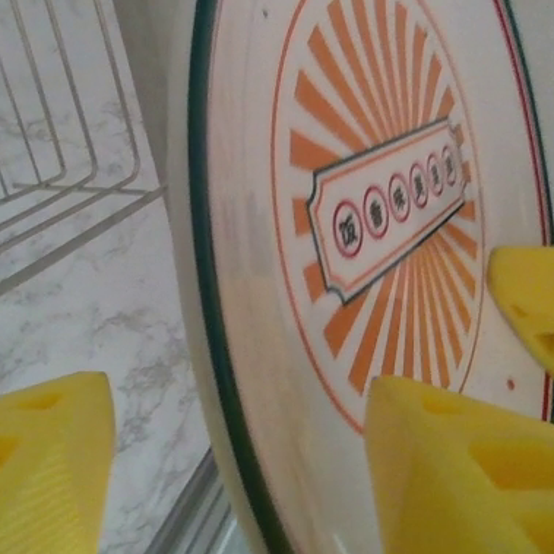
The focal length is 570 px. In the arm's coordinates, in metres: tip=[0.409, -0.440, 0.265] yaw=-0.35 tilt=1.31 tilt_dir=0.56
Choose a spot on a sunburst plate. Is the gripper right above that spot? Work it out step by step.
Sunburst plate: at (385, 199)
Spot straight below the gripper: left of the image
Offset right in the image ≈ 0.034 m
Offset up in the image ≈ 0.047 m
Image right, in the arm's axes = (cos(yaw), sin(yaw)) = (cos(-0.35), sin(-0.35)) = (0.939, -0.343)
Image up, in the arm's axes = (-sin(yaw), cos(yaw)) = (0.343, 0.939)
Move = offset right × image right + offset up × image up = 0.034 × (0.939, -0.343) + 0.047 × (0.343, 0.939) = (0.048, 0.032) m
Target = tip + move = (0.409, -0.440) + (0.048, 0.032) = (0.457, -0.408) m
Length of the move = √(0.048² + 0.032²) = 0.058 m
Lined up (within 0.02 m)? 0.058 ≥ 0.02, so no
